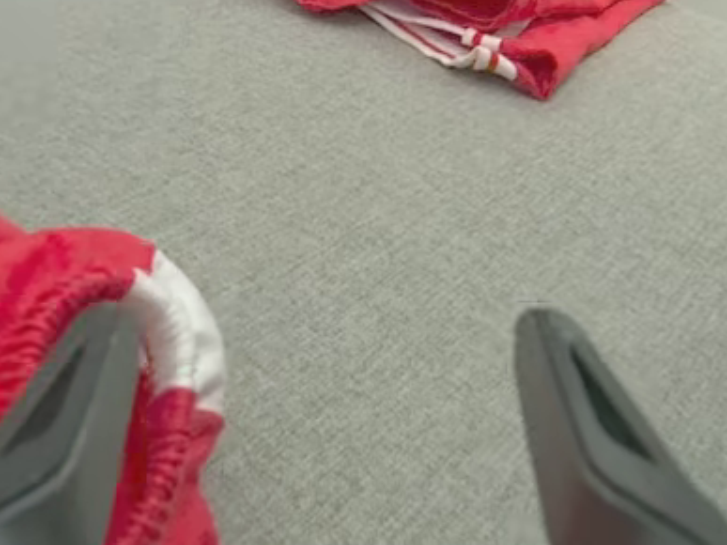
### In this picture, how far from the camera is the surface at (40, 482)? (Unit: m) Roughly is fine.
0.08 m

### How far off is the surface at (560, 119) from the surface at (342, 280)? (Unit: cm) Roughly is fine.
14 cm

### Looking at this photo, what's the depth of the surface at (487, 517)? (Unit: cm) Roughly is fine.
20 cm

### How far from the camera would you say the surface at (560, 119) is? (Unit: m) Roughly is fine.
0.36 m

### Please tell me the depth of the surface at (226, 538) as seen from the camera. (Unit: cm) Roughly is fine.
18 cm

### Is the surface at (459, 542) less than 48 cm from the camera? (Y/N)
Y

